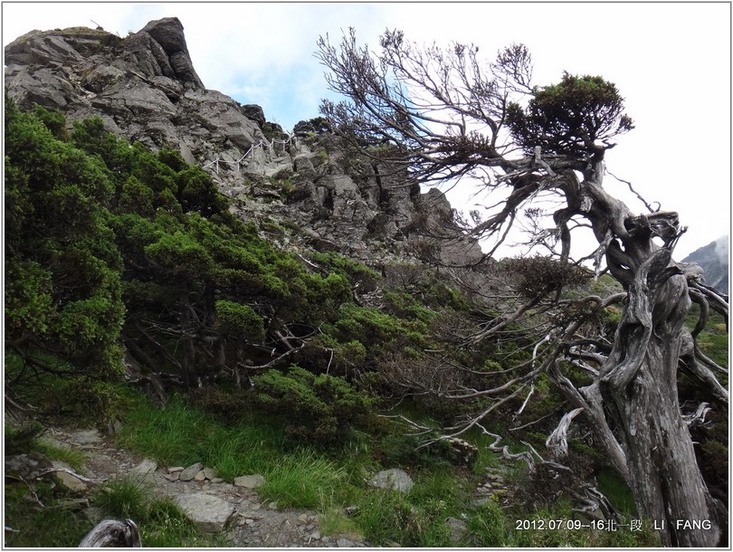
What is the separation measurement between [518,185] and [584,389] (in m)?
2.89

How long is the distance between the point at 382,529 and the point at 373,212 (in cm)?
1606

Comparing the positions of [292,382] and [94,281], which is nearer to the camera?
[94,281]

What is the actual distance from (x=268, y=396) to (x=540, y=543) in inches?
144

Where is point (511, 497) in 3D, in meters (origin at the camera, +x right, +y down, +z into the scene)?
(1.80, 2.74, 5.11)

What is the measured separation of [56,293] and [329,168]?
17.7m

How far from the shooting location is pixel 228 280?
20.5 feet

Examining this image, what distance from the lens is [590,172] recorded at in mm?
5957

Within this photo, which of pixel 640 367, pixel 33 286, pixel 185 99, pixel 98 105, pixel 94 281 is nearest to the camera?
pixel 33 286

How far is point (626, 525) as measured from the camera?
4.33 meters

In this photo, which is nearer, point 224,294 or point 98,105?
point 224,294

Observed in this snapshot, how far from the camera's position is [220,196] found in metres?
8.89

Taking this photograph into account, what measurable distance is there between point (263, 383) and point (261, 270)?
1.84 meters

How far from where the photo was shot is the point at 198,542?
386 cm

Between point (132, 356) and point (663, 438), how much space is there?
774 cm

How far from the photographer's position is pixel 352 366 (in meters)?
7.35

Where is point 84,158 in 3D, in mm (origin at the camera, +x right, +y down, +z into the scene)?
(-2572, -1069, 3768)

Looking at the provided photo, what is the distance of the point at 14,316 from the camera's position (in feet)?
9.43

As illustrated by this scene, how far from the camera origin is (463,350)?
20.0 feet

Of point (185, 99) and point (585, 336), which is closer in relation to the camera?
point (585, 336)

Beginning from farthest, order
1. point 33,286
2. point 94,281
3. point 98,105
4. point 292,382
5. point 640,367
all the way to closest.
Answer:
1. point 98,105
2. point 292,382
3. point 640,367
4. point 94,281
5. point 33,286

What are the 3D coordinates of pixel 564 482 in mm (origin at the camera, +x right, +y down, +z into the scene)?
(2181, 2281, 4555)

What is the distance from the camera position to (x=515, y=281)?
536 centimetres
